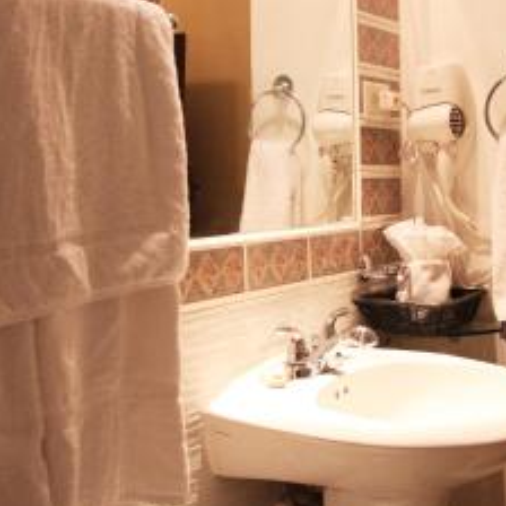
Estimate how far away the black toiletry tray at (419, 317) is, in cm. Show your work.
Edges: (353, 303), (481, 304)
Actual size ≈ 25.7 cm
Size in the image = √((481 - 353)² + (304 - 303)²) = 128 px
Focal length ≈ 720 px
Depth = focal length · actual size / size in the image = 720 · 25.7 / 128 = 144.6 cm
